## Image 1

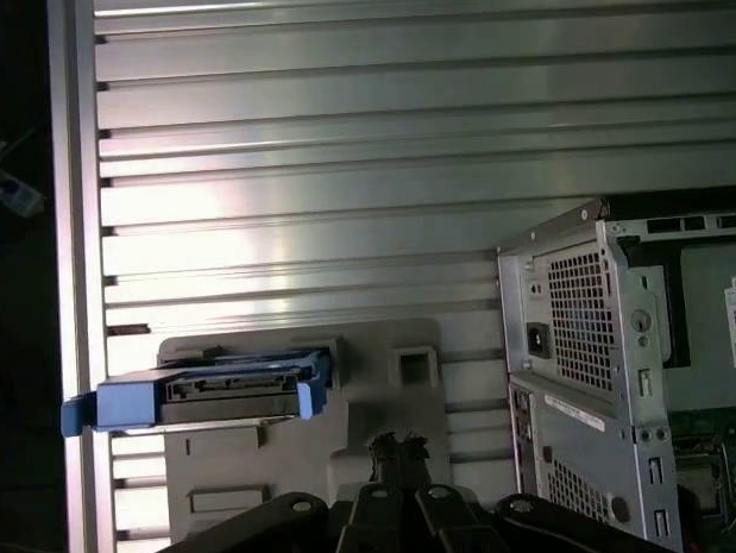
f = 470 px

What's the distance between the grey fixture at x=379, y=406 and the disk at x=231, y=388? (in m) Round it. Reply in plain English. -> Somewhere around 0.17m.
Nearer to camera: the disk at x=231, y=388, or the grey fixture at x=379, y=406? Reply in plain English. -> It looks like the disk is nearer.
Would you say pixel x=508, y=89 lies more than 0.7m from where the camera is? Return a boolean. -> False
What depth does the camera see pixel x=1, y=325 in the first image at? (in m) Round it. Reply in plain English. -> Close to 1.16m.
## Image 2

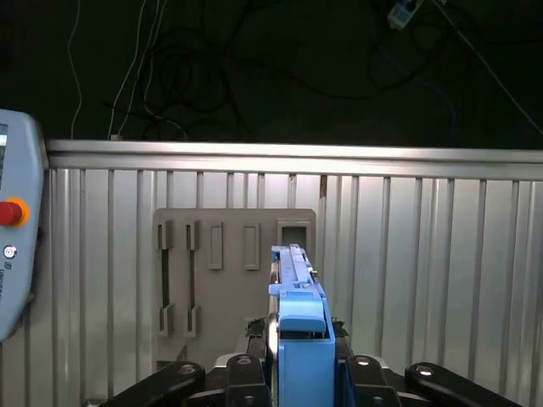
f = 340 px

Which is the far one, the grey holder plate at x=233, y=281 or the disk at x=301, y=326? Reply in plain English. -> The grey holder plate lies farther out.
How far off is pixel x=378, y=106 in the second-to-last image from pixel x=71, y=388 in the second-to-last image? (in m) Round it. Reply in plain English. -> Straight line: 0.33m.
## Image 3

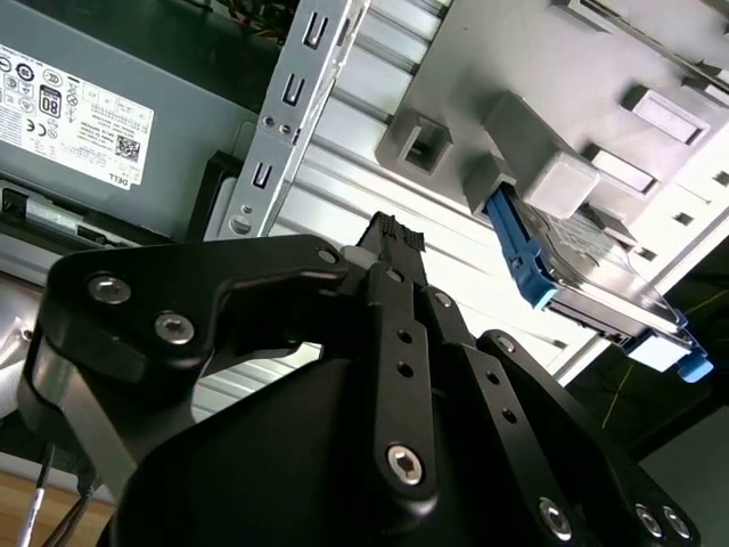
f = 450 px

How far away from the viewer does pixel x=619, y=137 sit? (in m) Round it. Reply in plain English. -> Maybe 0.33m.
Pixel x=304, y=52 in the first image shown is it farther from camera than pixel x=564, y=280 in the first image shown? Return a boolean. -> True
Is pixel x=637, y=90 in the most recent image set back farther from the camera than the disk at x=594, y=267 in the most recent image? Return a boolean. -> True
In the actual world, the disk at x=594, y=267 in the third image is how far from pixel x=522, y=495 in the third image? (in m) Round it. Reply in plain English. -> Estimated: 0.23m.
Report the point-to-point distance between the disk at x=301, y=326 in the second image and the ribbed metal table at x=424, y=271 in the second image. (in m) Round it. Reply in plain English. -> I'd say 0.36m.
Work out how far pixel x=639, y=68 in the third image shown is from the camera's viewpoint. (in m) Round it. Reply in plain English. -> About 0.31m.
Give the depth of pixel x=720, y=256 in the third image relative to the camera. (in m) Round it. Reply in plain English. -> Roughly 1.24m.
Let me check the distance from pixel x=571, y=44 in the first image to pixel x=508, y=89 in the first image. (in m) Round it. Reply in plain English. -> roughly 0.07m
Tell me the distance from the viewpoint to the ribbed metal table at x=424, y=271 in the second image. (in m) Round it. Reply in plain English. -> It's about 0.42m away.
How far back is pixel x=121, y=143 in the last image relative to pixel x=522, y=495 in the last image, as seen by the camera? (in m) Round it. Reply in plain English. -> I'd say 0.13m.
